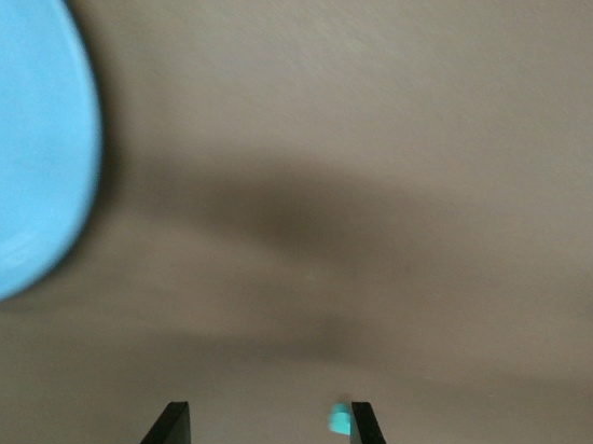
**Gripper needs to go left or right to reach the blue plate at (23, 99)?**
Left.

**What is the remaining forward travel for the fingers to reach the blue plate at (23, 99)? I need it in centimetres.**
4.0 cm.

